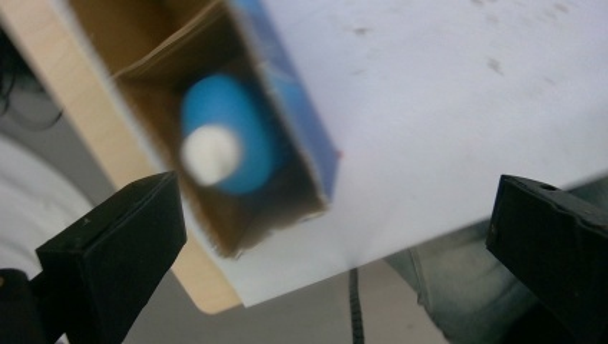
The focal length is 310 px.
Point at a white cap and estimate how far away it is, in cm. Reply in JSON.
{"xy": [211, 152], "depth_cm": 17.5}
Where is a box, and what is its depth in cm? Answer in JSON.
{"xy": [165, 42], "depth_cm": 20.5}
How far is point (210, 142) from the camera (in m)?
0.176
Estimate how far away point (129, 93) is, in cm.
21.5
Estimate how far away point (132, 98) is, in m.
0.215
